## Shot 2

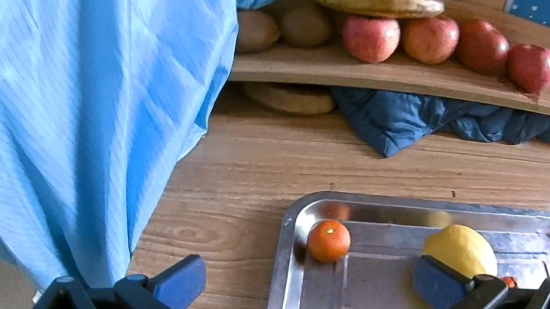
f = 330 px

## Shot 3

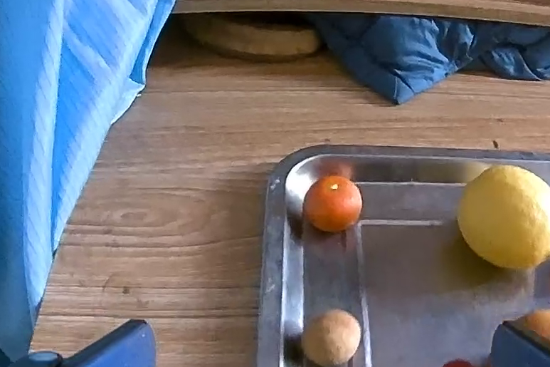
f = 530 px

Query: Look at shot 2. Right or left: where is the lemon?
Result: right
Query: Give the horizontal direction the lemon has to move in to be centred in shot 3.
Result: left
